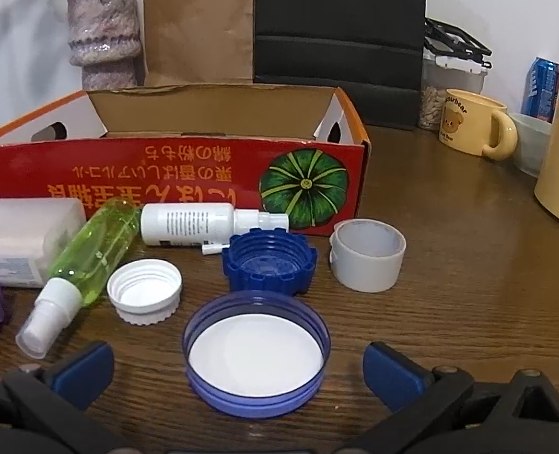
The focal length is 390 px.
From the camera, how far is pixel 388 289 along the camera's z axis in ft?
0.761

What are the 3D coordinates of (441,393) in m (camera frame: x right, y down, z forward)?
(0.037, 0.036, 0.076)

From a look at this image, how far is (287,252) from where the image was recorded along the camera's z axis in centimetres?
23.1

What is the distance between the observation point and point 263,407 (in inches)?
5.73

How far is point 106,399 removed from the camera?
5.92 inches

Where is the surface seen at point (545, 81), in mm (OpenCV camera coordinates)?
(490, -271, 548)

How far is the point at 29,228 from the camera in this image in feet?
0.664

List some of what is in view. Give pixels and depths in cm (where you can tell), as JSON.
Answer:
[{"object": "white bottle", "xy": [198, 222], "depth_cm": 24.6}, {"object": "blue lid", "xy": [268, 262], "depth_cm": 22.6}, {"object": "yellow mug", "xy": [472, 129], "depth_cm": 48.1}, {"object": "green spray bottle", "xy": [93, 259], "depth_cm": 20.1}, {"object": "grey ring cup", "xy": [368, 254]}, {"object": "wide blue-rimmed lid", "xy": [254, 354], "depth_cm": 17.9}]

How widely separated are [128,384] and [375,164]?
1.143 ft

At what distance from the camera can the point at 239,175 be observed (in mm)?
258

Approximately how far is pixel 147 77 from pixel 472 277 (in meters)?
0.630

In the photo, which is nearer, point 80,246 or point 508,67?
point 80,246

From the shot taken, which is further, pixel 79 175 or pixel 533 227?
pixel 533 227

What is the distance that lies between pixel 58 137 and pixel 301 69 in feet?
1.183

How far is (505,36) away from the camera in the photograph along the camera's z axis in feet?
1.877

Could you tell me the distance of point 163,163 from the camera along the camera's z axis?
0.255 m

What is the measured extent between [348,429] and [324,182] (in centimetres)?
15.8

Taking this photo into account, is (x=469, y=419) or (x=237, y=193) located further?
(x=237, y=193)
